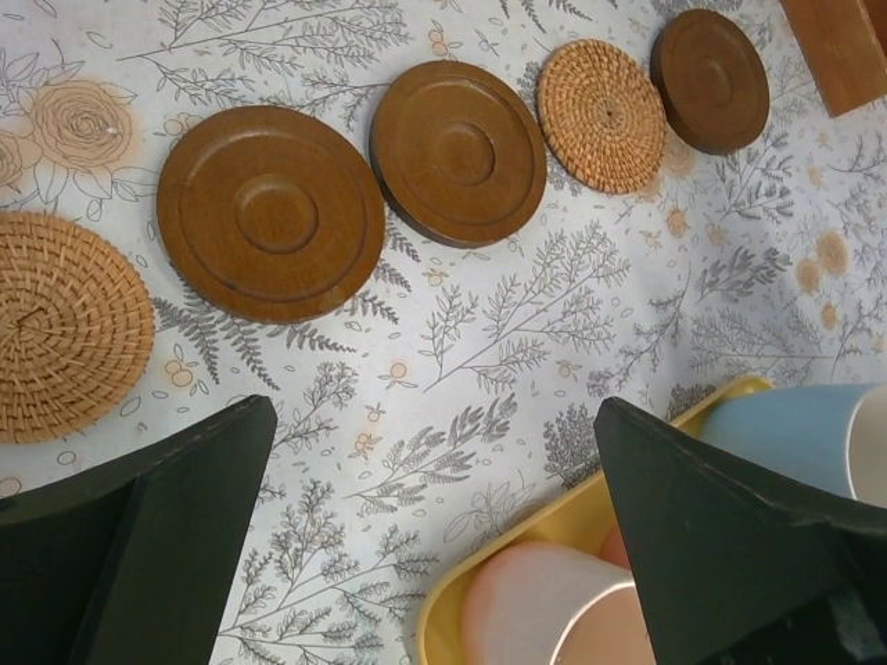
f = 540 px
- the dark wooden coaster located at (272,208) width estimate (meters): 0.11
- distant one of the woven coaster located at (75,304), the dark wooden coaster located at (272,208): dark wooden coaster
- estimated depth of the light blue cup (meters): 0.28
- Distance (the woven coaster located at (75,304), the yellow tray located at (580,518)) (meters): 0.28
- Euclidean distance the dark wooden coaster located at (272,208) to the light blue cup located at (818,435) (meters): 0.31
